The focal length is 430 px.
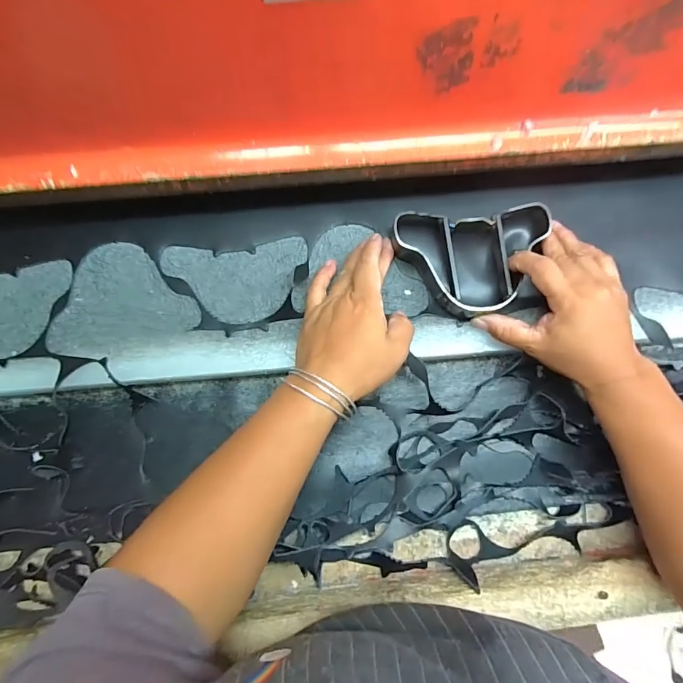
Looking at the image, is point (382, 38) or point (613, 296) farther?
point (613, 296)

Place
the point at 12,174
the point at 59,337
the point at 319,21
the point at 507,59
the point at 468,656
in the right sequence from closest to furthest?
the point at 468,656
the point at 319,21
the point at 507,59
the point at 12,174
the point at 59,337

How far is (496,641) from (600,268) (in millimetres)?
305

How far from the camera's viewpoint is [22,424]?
0.413m

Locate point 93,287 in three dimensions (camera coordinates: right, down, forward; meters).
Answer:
(-0.233, -0.051, 0.410)

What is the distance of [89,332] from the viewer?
400 mm

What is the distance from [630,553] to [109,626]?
40.0cm

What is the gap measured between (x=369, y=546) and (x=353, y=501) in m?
0.039

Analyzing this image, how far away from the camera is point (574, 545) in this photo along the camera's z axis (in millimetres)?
386

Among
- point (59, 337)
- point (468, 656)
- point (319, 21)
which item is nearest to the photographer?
point (468, 656)

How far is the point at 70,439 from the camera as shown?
41.0cm

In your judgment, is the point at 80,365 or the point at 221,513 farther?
the point at 80,365

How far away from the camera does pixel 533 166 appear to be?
377mm

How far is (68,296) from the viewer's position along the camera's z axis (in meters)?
0.407

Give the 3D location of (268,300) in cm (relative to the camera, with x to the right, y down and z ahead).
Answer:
(-6.9, -3.9, 41.0)

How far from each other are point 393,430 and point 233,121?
30.1cm

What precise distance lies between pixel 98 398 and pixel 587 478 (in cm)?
46.6

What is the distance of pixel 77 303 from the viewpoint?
0.407 meters

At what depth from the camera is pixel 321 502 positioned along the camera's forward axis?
383mm

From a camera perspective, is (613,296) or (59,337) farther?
(59,337)

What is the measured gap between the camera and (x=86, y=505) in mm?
393

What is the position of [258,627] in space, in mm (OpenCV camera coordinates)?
(-63, 219, 331)

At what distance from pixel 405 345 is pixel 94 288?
0.967ft
